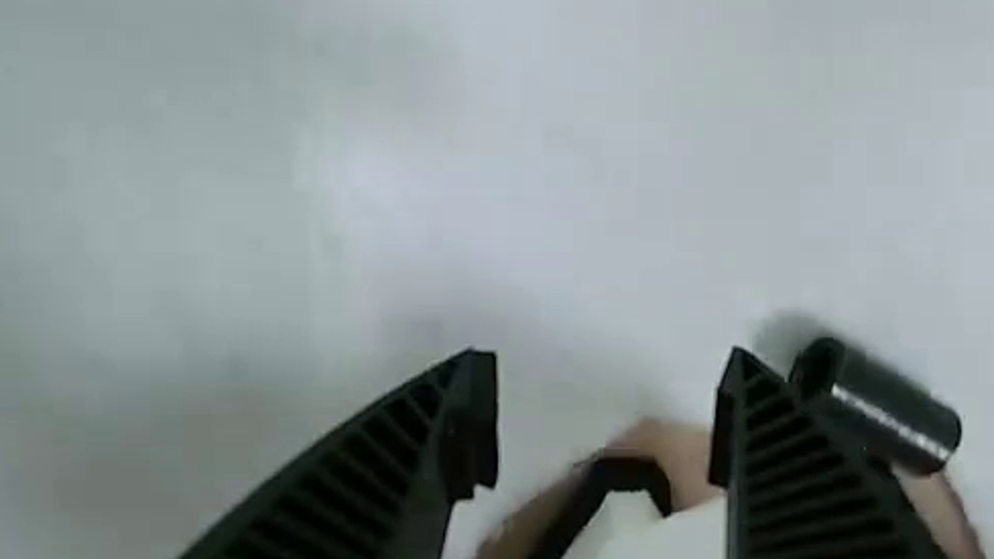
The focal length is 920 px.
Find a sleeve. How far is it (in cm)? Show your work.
Pixel: (877, 399)
Endpoints: (801, 352), (950, 457)
Apparent size = sqrt((950 - 801)**2 + (457 - 352)**2) = 182 px
Real size ~ 3.6 cm
Distance from the camera = focal length * real size / apparent size = 920 * 3.6 / 182 = 18.2 cm
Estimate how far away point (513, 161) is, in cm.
18.4
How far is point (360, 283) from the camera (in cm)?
19.6
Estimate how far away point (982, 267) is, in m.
0.192
